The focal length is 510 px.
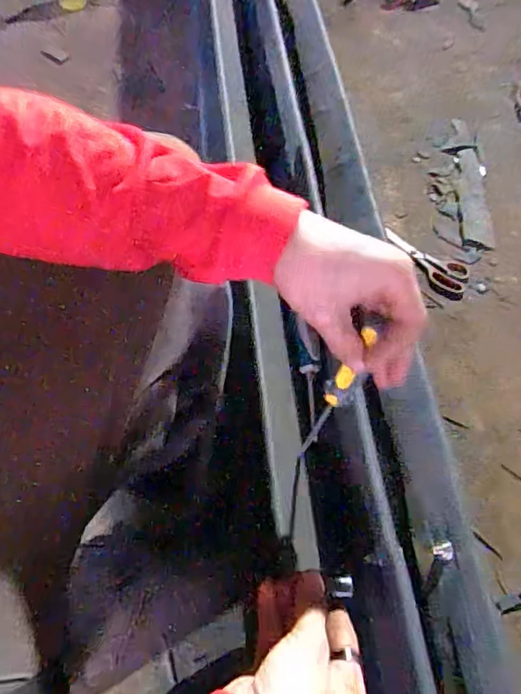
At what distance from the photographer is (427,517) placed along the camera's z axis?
435 millimetres

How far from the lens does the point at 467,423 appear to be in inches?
31.54

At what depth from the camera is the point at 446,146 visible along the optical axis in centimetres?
111.7

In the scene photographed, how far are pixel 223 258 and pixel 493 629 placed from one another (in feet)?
1.171

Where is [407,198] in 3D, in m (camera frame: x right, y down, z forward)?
(0.294, -0.297, 1.016)

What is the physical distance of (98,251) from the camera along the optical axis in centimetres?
33.5

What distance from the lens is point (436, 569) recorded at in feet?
1.379

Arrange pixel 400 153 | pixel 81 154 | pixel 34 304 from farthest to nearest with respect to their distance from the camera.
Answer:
pixel 400 153, pixel 34 304, pixel 81 154

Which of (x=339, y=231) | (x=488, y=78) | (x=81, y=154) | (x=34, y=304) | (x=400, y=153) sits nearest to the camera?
(x=81, y=154)

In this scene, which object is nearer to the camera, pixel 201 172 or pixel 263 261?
pixel 201 172

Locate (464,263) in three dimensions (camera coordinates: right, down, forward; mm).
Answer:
(387, -158, 964)

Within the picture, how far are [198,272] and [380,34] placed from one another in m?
1.353

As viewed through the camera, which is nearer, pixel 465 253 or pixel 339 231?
pixel 339 231

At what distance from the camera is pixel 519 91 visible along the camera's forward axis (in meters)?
1.215

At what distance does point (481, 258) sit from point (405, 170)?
0.845 ft

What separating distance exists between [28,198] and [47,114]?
5.0 centimetres

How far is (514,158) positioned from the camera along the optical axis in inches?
44.07

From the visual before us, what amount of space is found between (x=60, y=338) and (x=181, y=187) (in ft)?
0.557

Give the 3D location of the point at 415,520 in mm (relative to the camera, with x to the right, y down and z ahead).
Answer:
(133, 149, 434)

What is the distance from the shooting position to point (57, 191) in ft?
0.998

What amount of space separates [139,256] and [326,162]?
0.412m

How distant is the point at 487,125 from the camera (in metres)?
1.168

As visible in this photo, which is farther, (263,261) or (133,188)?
(263,261)
